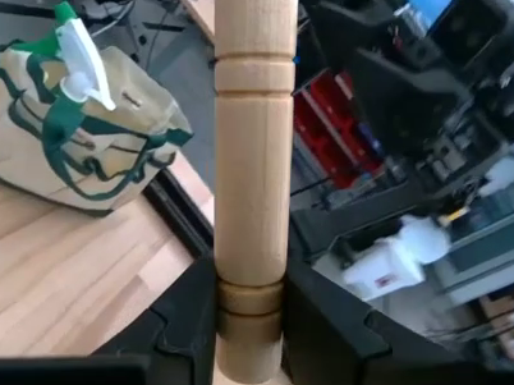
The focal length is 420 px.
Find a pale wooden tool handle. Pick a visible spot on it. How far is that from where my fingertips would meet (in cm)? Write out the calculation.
Where the fingertips would meet: at (250, 281), depth ≈ 11.0 cm
Pale wooden tool handle: at (255, 12), depth ≈ 8.2 cm
Forward = object depth − fingertip depth = 8.2 − 11.0 = -2.8 cm
Right of the fingertips ≈ -0.1 cm
Down from the fingertips ≈ -5.8 cm
Straight-line distance = √(forward² + right² + down²) = √((-2.8)² + (-0.1)² + (-5.8)²) = 6.4 cm
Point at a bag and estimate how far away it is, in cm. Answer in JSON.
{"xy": [82, 157], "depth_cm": 37.5}
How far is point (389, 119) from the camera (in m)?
0.27
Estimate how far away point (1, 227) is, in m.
0.39
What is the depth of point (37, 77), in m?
0.33
